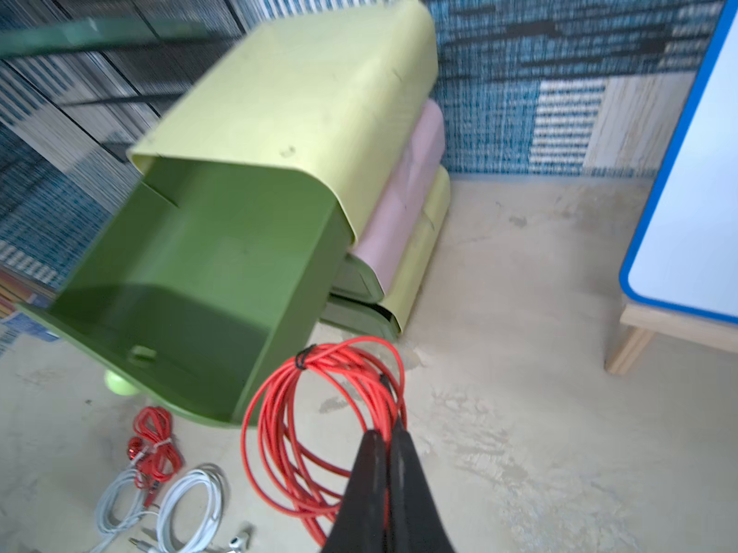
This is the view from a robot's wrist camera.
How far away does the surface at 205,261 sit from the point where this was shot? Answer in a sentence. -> The camera sees the surface at 205,261 at a depth of 10.8 inches.
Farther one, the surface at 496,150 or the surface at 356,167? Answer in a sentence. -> Of the surface at 496,150 and the surface at 356,167, the one sitting further away is the surface at 496,150.
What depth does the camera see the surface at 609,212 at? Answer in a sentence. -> From the viewpoint of this photo, the surface at 609,212 is 14.2 inches away.
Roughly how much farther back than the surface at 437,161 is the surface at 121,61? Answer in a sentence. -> Along the optical axis, the surface at 121,61 is offset behind the surface at 437,161 by 9.2 inches.
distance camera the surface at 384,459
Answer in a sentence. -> The distance from the camera to the surface at 384,459 is 3.2 inches.
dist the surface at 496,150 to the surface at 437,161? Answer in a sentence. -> Measured point to point, the surface at 496,150 and the surface at 437,161 are 6.6 inches apart.
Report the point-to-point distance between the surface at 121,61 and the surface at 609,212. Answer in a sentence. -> distance from the surface at 121,61 to the surface at 609,212 is roughly 32.0 inches
